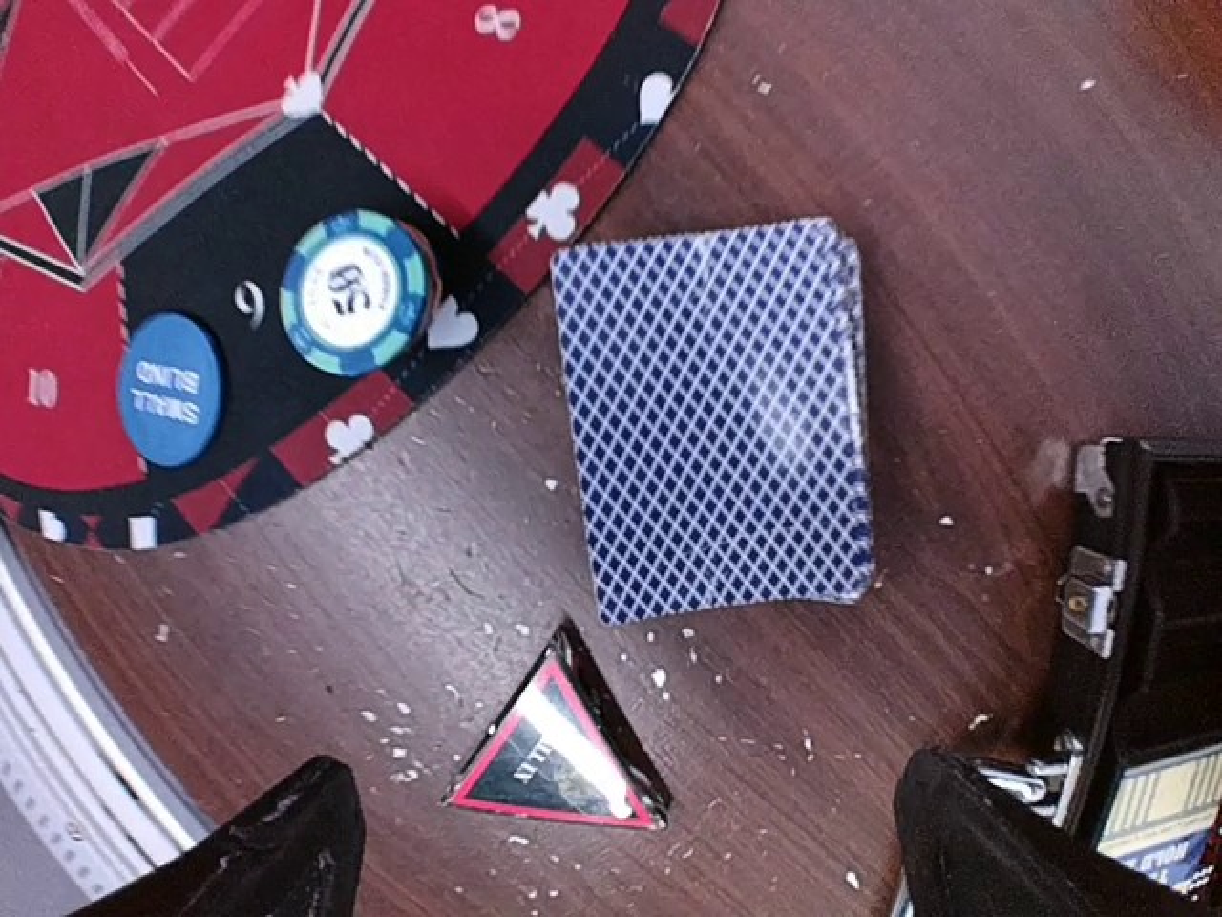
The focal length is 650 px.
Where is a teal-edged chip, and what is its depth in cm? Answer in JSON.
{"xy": [358, 291], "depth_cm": 14.3}
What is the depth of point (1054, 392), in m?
0.16
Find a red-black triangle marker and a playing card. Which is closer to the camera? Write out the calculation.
Red-black triangle marker: pixel (554, 759), depth: about 16.7 cm
Playing card: pixel (715, 354), depth: about 14.1 cm
Depths: 14.1 < 16.7
Closer: playing card
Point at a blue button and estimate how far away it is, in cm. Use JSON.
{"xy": [172, 386], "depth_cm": 17.1}
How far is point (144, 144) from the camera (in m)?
0.17
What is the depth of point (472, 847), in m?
0.18
